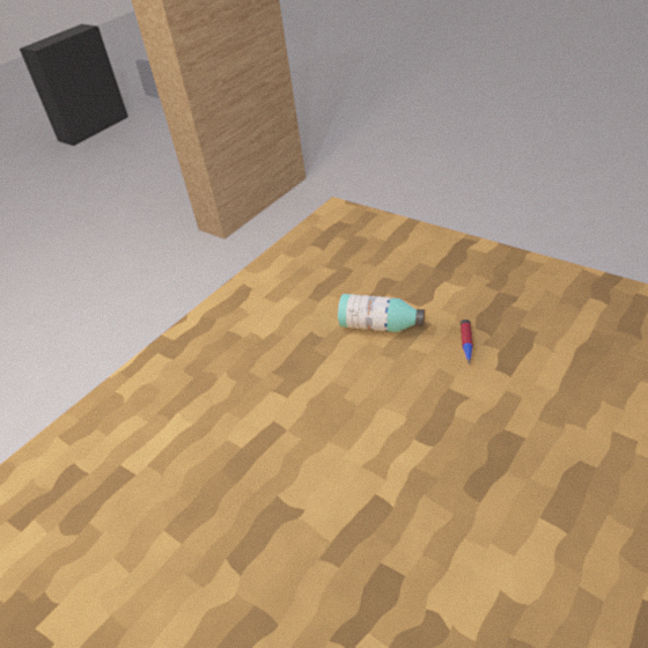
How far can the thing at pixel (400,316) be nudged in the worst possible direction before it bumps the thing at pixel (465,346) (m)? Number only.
0.060
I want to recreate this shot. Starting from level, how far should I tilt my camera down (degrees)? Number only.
41
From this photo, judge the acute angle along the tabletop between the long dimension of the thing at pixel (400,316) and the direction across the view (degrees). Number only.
16
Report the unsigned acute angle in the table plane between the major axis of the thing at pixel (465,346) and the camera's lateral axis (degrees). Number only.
84
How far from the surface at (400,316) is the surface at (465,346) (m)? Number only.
0.118
